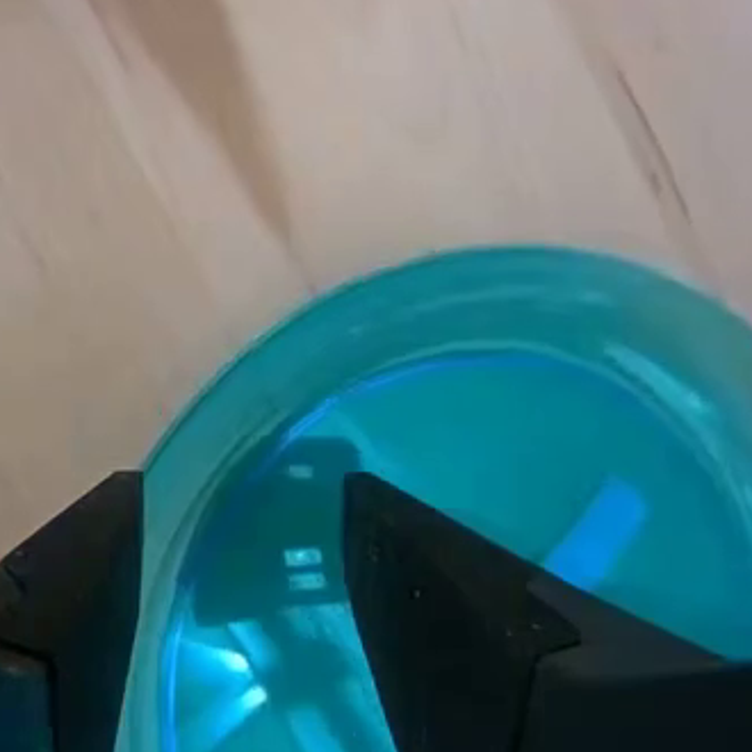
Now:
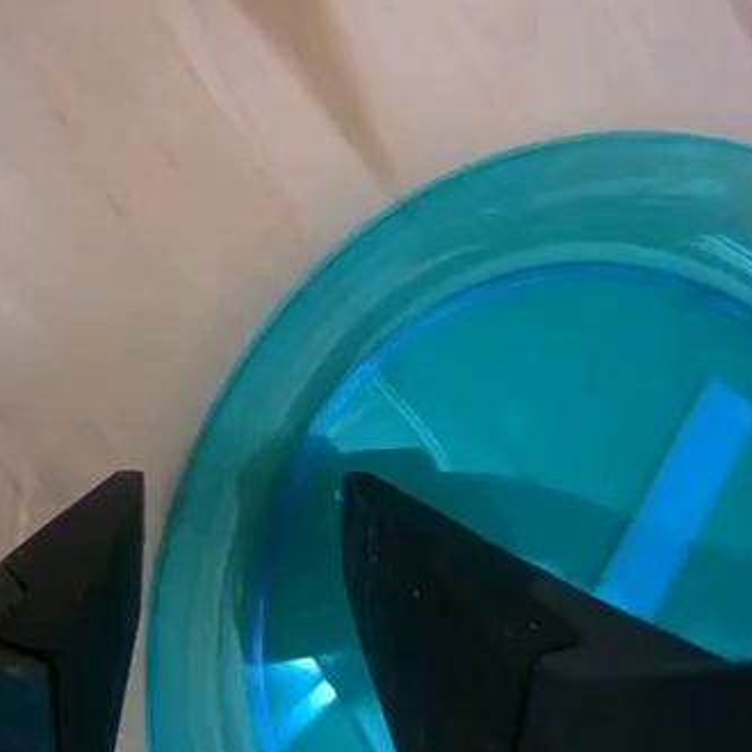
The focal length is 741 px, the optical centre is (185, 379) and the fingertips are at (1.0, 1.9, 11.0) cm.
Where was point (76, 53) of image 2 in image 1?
[12, 114]
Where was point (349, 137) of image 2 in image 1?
[269, 224]
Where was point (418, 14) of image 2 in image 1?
[340, 116]
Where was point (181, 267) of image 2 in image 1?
[101, 329]
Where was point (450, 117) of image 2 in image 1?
[363, 214]
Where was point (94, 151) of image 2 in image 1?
[24, 210]
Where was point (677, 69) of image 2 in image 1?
[570, 187]
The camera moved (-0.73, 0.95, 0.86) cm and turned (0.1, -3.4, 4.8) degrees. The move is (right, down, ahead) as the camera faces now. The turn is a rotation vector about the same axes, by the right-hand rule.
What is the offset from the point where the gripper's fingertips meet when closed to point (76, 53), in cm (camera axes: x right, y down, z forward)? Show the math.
Match in image 1: (12, 114)
Lens distortion: small
Corrected for the turn = (12, 114) rotated by (-0.1, 3.4, -4.8) degrees = (37, 132)
Disparity in y = 132 - 53 = 79 px
Pixels from centre = 132 - 379 = -247 px
Depth = (focal length * move down - pixels from centre * move ahead) / disparity = (741 * 0.95 - (-247) * 0.86) / 79 = (703.95 - (-212.42)) / 79 = 916.37 / 79 = 11.6 cm
Right of the camera = (x - centre x) * depth / focal length = (76 - 185) * 11.6 / 741 = -1.7 cm
Down from the camera = (y - centre y) * depth / focal length = (53 - 379) * 11.6 / 741 = -5.1 cm
Offset = (right, down, depth) - fingertips = (-1.7, -5.1, 11.6) - (1.0, 1.9, 11.0) = (-2.7, -7.0, 0.6) cm
Between the fingers? no
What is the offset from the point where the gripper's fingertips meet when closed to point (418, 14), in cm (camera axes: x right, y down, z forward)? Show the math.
Match in image 1: (340, 116)
Lens distortion: small
Corrected for the turn = (340, 116) rotated by (-0.1, 3.4, -4.8) degrees = (363, 100)
Disparity in y = 100 - 14 = 86 px
Pixels from centre = 100 - 379 = -279 px
Depth = (focal length * move down - pixels from centre * move ahead) / disparity = (741 * 0.95 - (-279) * 0.86) / 86 = (703.95 - (-239.94)) / 86 = 943.89 / 86 = 11.0 cm
Right of the camera = (x - centre x) * depth / focal length = (418 - 185) * 11.0 / 741 = 3.5 cm
Down from the camera = (y - centre y) * depth / focal length = (14 - 379) * 11.0 / 741 = -5.4 cm
Offset = (right, down, depth) - fingertips = (3.5, -5.4, 11.0) - (1.0, 1.9, 11.0) = (2.5, -7.3, 0.0) cm
Between the fingers? no
